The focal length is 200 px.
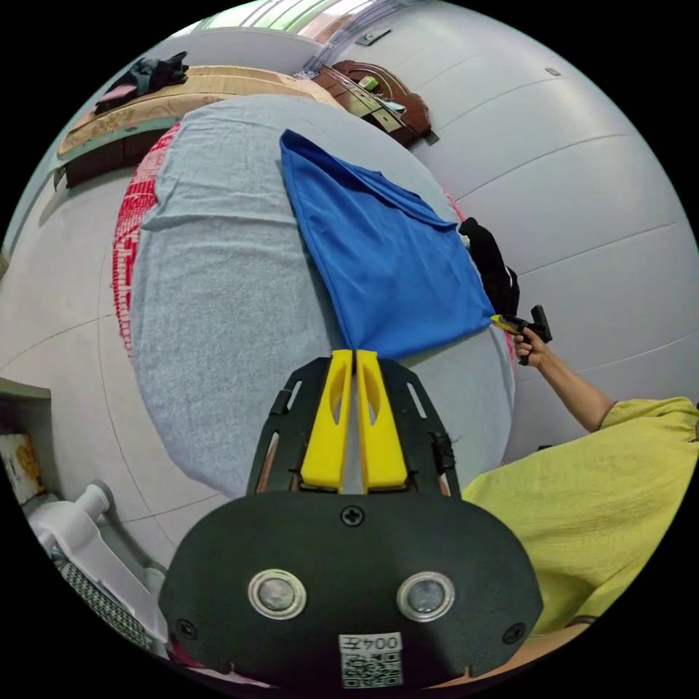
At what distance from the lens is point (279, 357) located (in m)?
0.17

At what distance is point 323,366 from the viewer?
10.8 centimetres

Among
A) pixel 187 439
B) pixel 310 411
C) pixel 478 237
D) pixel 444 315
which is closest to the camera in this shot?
pixel 310 411

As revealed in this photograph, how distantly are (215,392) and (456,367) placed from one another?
15.26 inches

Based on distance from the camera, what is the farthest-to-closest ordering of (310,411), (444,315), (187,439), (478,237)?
(478,237) → (444,315) → (187,439) → (310,411)

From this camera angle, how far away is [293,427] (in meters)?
0.08

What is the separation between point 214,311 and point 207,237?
7.7 centimetres

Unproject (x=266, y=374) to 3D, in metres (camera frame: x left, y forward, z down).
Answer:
(0.071, 0.160, 0.014)

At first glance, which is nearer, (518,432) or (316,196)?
(316,196)

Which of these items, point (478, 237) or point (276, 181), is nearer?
point (276, 181)

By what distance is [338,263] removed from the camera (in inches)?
8.73

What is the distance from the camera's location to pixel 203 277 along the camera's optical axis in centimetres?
13.8

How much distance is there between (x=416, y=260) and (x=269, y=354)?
1.004ft

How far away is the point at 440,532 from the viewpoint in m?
0.04

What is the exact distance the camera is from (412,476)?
0.205 feet

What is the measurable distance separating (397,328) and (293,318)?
140 millimetres

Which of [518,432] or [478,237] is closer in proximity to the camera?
[478,237]

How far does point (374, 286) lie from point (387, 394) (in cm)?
18.7

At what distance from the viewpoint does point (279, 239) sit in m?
0.19

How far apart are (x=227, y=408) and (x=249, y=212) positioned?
0.20m

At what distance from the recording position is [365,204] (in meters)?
0.29

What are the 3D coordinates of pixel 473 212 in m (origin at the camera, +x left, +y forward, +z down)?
(-0.710, 0.896, -0.848)

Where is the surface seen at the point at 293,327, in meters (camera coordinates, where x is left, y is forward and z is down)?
(0.054, 0.183, -0.028)
